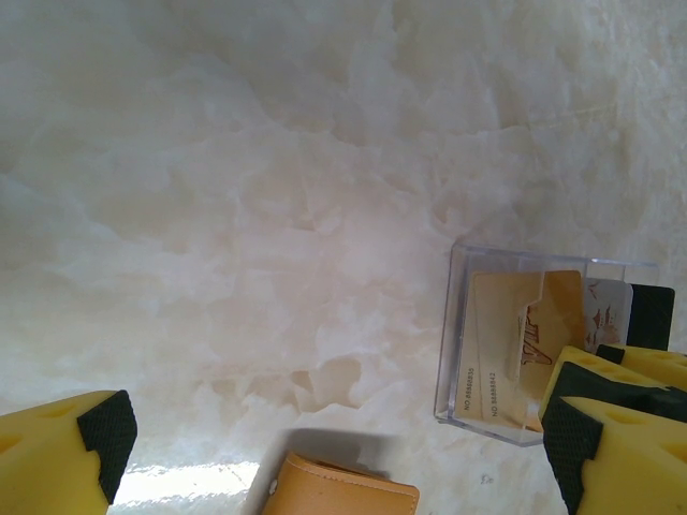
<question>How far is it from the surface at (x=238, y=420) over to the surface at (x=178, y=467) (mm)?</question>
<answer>Looks like 28 millimeters.</answer>
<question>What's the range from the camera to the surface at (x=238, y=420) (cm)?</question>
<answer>Roughly 17.8 centimeters from the viewpoint.</answer>
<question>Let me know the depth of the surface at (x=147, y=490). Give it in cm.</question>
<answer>That's 16.0 centimeters.</answer>
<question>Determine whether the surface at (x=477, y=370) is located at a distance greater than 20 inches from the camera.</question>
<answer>No</answer>
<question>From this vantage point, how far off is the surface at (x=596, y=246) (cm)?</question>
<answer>Close to 34.1 centimeters.</answer>
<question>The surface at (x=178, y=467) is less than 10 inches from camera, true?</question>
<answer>Yes</answer>
